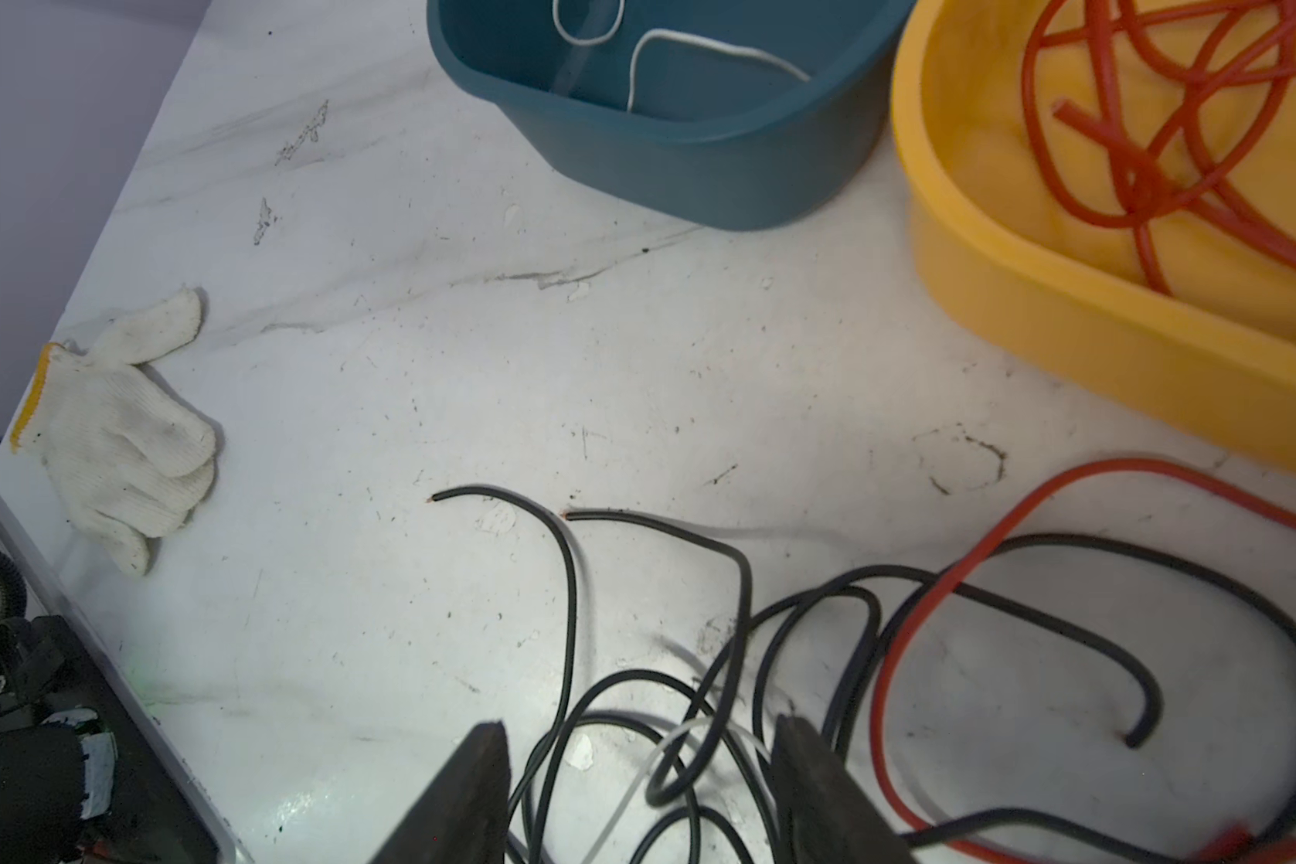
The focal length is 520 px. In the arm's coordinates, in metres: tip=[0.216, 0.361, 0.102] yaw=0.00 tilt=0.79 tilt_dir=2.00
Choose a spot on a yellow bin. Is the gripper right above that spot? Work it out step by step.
Yellow bin: at (1048, 291)
Going straight down, the gripper lands at: (726, 674)
Error right in the image ≈ 0.081 m
Error up in the image ≈ 0.078 m
Image right, in the arm's axes = (cos(yaw), sin(yaw)) = (cos(0.00), sin(0.00)) = (1.000, 0.000)
Image up, in the arm's axes = (-sin(yaw), cos(yaw)) = (0.000, 1.000)
Move = error right · image right + error up · image up = 0.081 · (1.000, 0.000) + 0.078 · (0.000, 1.000) = (0.081, 0.078) m
New position = tip + move = (0.216, 0.361) + (0.081, 0.078) = (0.297, 0.439) m
Length of the move = √(0.081² + 0.078²) = 0.112 m
Lined up (within 0.02 m)? 0.112 ≥ 0.02, so no
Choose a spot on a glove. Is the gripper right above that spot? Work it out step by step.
Glove: at (126, 449)
Going straight down, the gripper lands at: (726, 674)
Error right in the image ≈ -0.327 m
Error up in the image ≈ 0.096 m
Image right, in the arm's axes = (cos(yaw), sin(yaw)) = (cos(0.00), sin(0.00)) = (1.000, 0.000)
Image up, in the arm's axes = (-sin(yaw), cos(yaw)) = (0.000, 1.000)
Move = error right · image right + error up · image up = -0.327 · (1.000, 0.000) + 0.096 · (0.000, 1.000) = (-0.327, 0.096) m
New position = tip + move = (0.216, 0.361) + (-0.327, 0.096) = (-0.111, 0.457) m
Length of the move = √((-0.327)² + 0.096²) = 0.341 m
Lined up (within 0.02 m)? 0.341 ≥ 0.02, so no
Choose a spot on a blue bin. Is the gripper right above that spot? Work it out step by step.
Blue bin: at (733, 146)
Going straight down, the gripper lands at: (726, 674)
Error right in the image ≈ 0.022 m
Error up in the image ≈ 0.128 m
Image right, in the arm's axes = (cos(yaw), sin(yaw)) = (cos(0.00), sin(0.00)) = (1.000, 0.000)
Image up, in the arm's axes = (-sin(yaw), cos(yaw)) = (0.000, 1.000)
Move = error right · image right + error up · image up = 0.022 · (1.000, 0.000) + 0.128 · (0.000, 1.000) = (0.022, 0.128) m
New position = tip + move = (0.216, 0.361) + (0.022, 0.128) = (0.238, 0.489) m
Length of the move = √(0.022² + 0.128²) = 0.130 m
Lined up (within 0.02 m)? 0.130 ≥ 0.02, so no
